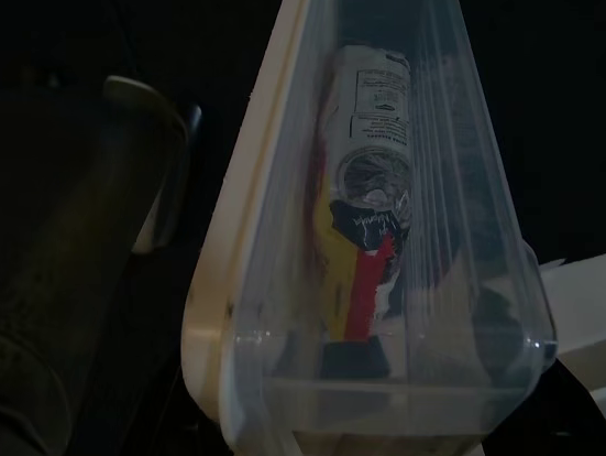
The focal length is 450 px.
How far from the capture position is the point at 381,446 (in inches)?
3.63

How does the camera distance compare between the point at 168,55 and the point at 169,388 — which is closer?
the point at 169,388

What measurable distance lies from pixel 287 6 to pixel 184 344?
0.360 ft

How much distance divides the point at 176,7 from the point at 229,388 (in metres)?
0.595

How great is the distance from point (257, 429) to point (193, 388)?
0.047 feet

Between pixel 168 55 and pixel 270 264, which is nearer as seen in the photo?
pixel 270 264

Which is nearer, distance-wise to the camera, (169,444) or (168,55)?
(169,444)

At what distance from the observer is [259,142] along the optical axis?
9.0 centimetres

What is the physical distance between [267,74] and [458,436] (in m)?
0.089

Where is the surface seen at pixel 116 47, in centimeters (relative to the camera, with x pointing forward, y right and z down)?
(55.8, -23.7, -22.8)

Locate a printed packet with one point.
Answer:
(365, 169)

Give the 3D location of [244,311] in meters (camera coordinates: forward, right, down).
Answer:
(0.070, -0.009, 0.013)

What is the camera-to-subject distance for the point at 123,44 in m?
0.558

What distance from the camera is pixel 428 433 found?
0.255ft

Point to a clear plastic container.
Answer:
[378, 291]

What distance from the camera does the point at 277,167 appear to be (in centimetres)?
9.1

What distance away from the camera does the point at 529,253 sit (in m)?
0.094

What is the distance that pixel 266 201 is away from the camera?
0.270 feet

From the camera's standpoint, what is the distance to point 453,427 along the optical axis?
0.251ft
